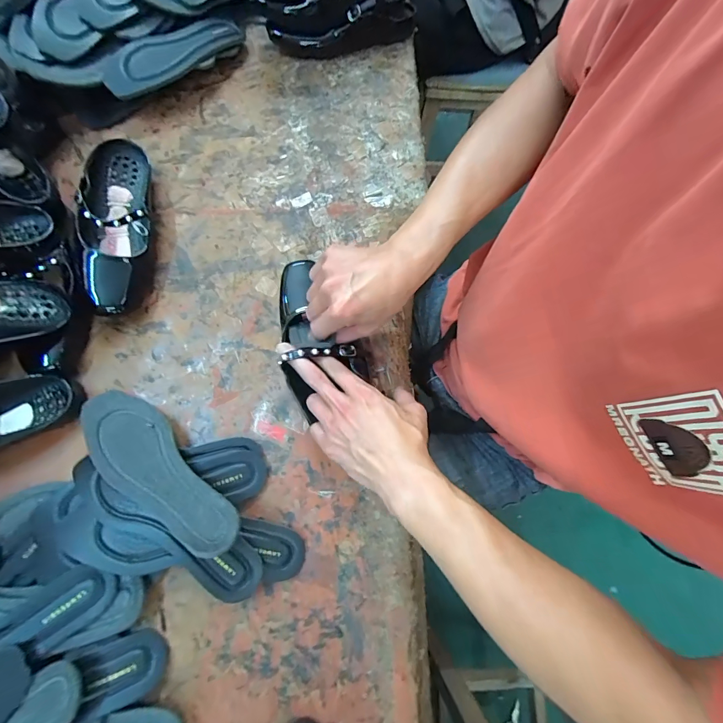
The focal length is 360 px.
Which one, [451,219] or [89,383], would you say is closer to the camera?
[451,219]

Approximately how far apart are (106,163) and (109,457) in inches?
14.54

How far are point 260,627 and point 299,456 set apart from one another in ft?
0.553

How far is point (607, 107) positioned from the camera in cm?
22.9

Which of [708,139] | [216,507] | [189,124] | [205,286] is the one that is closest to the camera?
[708,139]

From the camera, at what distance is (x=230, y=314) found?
1.480 ft

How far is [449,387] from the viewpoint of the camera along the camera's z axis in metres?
0.521

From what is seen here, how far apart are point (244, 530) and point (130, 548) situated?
0.349 feet

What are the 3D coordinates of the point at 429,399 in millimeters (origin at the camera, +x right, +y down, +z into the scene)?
(120, 66, 630)

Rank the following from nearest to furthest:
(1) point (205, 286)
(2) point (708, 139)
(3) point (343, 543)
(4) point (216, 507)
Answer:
(2) point (708, 139) → (4) point (216, 507) → (3) point (343, 543) → (1) point (205, 286)

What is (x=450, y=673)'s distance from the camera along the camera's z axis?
739mm

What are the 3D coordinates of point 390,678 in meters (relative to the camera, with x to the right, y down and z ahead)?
(0.029, 0.309, 0.349)

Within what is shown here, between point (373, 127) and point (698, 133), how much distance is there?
446mm

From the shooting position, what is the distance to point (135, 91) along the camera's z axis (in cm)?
48.9

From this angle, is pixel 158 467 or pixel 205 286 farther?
pixel 205 286

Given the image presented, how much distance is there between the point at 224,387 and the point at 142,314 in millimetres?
145

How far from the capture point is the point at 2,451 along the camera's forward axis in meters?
0.400

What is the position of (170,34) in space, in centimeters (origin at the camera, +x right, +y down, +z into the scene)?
(-27.3, -46.7, 51.2)

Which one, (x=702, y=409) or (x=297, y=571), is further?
(x=297, y=571)

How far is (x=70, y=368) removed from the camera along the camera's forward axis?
0.418m

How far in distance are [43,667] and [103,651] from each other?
4.4cm

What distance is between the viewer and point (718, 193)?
166 mm

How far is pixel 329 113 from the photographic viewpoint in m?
0.534
